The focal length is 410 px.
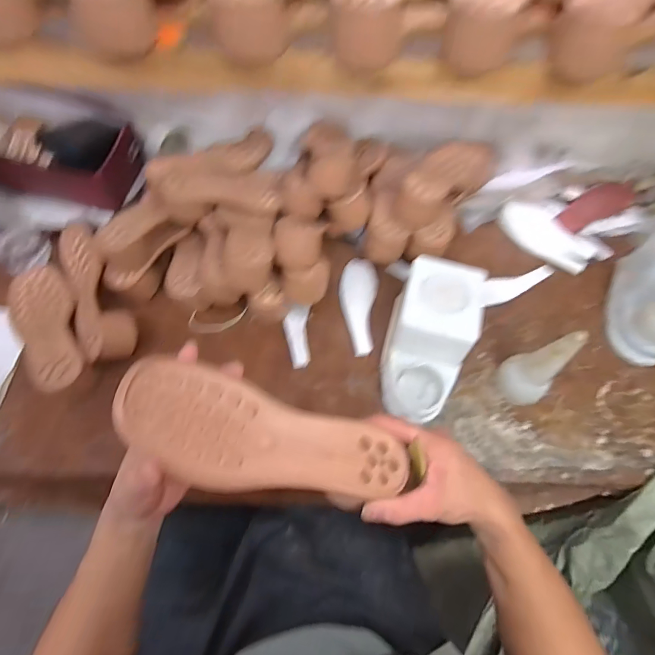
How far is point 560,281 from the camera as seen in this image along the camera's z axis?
0.706m

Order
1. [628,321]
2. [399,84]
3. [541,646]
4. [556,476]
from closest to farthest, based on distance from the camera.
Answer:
[541,646] < [399,84] < [556,476] < [628,321]

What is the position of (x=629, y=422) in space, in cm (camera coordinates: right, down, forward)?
(44.0, 13.9, 59.7)

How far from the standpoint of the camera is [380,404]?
1.926 feet

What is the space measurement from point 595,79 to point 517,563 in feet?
1.545

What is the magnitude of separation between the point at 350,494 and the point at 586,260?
617mm

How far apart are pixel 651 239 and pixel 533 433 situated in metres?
0.376

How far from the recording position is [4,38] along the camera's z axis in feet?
1.353

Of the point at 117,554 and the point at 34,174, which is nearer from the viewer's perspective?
the point at 117,554

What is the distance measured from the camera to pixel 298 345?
2.045ft

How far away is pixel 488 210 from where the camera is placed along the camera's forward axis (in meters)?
0.754

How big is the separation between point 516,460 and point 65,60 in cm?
71.9

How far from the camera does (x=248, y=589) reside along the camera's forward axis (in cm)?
56.6

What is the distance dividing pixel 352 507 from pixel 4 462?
483mm

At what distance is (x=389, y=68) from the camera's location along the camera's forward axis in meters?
0.410

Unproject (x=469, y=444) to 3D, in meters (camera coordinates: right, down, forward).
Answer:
(0.194, 0.160, 0.561)

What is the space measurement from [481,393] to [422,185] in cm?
31.8

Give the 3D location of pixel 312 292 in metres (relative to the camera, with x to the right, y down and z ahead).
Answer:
(-0.022, -0.051, 0.608)

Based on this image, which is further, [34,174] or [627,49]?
[34,174]

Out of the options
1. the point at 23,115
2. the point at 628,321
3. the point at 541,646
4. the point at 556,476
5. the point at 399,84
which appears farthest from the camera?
the point at 23,115

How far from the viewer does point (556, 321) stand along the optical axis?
25.89 inches

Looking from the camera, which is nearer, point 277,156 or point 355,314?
point 355,314

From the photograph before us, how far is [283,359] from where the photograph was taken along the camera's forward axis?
610 millimetres
